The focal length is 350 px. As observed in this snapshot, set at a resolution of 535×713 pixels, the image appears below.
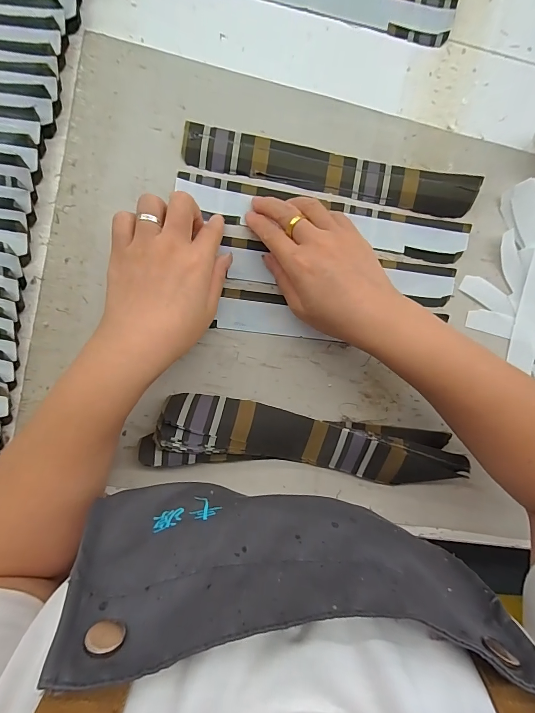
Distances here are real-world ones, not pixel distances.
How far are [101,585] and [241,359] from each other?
0.19m

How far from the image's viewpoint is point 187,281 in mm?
240

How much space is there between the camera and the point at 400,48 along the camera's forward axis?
315 mm

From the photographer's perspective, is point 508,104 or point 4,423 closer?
point 4,423

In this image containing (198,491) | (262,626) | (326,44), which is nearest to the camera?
(262,626)

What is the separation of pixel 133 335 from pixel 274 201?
156 mm

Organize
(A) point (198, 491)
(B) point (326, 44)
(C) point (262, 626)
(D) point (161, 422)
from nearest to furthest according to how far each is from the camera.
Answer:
(C) point (262, 626) → (A) point (198, 491) → (D) point (161, 422) → (B) point (326, 44)

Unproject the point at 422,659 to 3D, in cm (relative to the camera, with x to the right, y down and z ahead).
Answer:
(6.6, 12.9, 15.1)

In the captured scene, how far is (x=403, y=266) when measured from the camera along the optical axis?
0.33 m

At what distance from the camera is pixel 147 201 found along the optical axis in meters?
0.24

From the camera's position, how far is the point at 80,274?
0.962 ft

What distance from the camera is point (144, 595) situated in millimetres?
155

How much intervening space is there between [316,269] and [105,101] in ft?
0.73

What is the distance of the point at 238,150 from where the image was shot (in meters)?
0.30

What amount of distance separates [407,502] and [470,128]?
0.35 metres

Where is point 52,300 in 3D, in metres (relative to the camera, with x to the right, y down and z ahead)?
(-0.175, -0.046, 0.290)

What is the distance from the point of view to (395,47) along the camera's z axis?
0.32m

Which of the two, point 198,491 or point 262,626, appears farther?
point 198,491

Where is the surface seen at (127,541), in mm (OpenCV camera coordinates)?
(-72, 96, 183)

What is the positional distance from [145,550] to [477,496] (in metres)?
0.30

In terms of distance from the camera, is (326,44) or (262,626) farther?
(326,44)

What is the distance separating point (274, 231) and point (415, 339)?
0.13 metres

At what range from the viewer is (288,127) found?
0.31 metres
